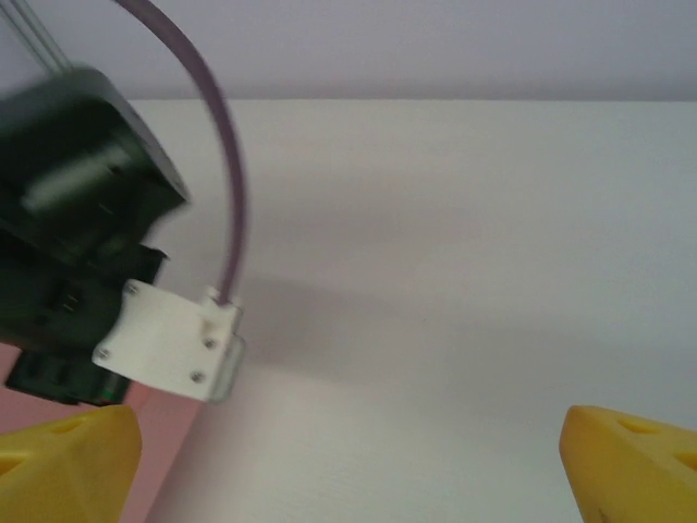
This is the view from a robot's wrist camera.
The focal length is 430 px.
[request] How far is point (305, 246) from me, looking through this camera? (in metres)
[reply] 0.447m
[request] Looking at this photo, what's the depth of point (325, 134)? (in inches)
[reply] 22.1in
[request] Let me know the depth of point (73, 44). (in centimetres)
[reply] 74.0cm
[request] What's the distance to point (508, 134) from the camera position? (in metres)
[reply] 0.487m
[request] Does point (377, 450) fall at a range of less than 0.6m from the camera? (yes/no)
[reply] yes
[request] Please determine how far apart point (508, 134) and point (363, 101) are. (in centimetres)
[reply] 20.8cm
